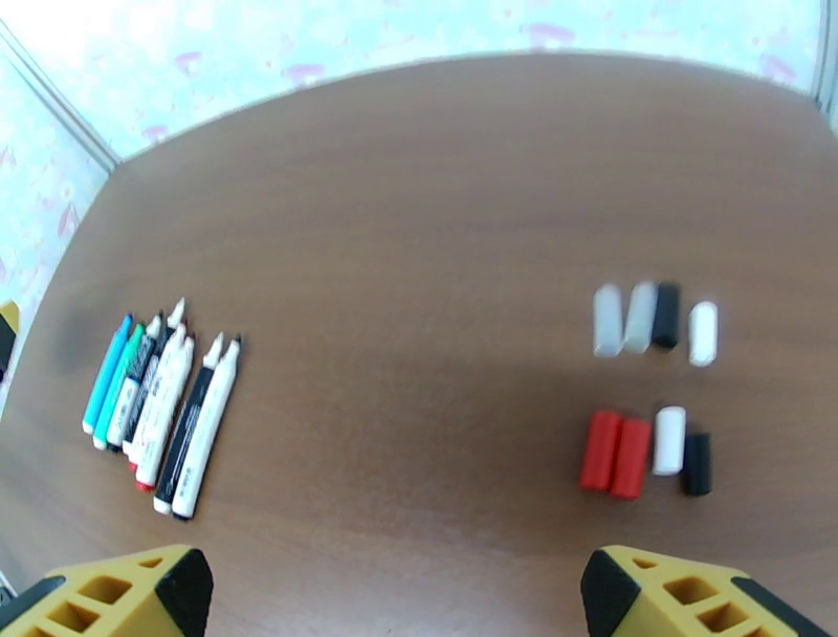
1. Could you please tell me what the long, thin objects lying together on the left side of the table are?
They are marker pens.
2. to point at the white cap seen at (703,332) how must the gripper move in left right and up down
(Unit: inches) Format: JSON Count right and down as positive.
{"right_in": 6.4, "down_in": -0.1}
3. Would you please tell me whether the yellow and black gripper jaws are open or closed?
They are open.
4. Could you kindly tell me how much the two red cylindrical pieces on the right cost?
Sorry, the photo can't show that.
